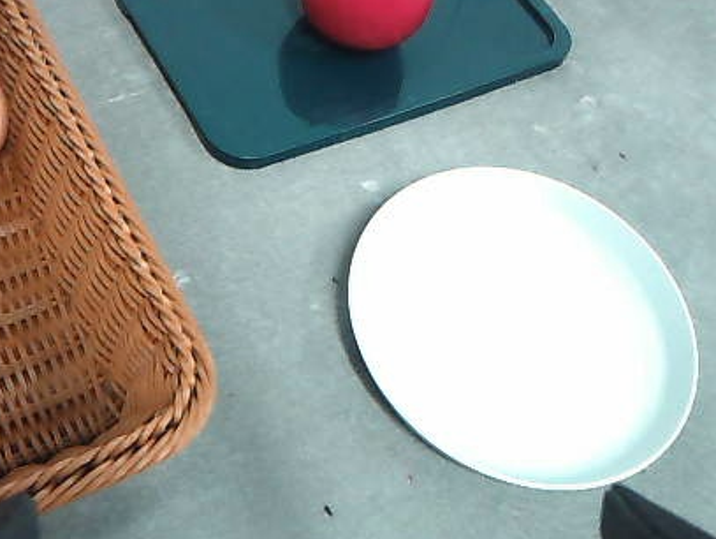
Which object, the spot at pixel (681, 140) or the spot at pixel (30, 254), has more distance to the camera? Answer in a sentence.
Between the spot at pixel (681, 140) and the spot at pixel (30, 254), the object deeper in the scene is the spot at pixel (681, 140).

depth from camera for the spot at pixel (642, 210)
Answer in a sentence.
The z-distance from the camera to the spot at pixel (642, 210) is 501 mm.

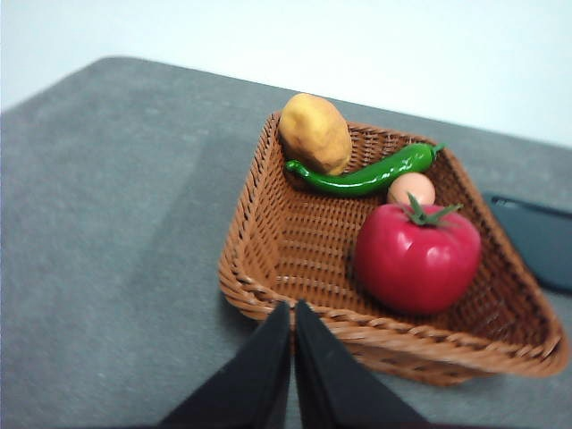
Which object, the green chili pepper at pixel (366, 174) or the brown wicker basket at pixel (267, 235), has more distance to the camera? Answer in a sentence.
Between the green chili pepper at pixel (366, 174) and the brown wicker basket at pixel (267, 235), the object deeper in the scene is the green chili pepper.

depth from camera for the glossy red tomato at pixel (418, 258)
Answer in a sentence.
The z-distance from the camera to the glossy red tomato at pixel (418, 258) is 250 mm.

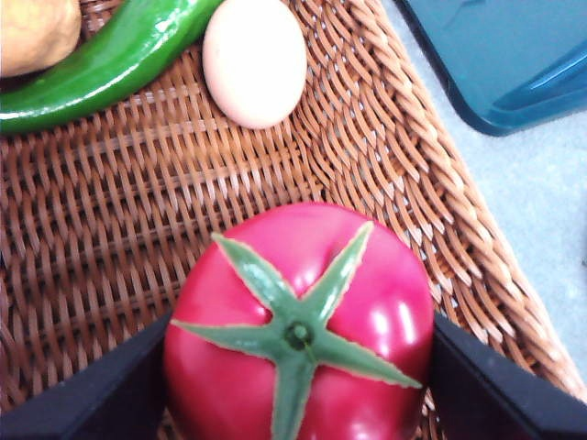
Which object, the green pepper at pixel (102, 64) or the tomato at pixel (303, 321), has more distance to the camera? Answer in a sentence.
Between the green pepper at pixel (102, 64) and the tomato at pixel (303, 321), the object deeper in the scene is the green pepper.

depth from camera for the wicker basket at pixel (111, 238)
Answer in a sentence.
The z-distance from the camera to the wicker basket at pixel (111, 238) is 171 mm.

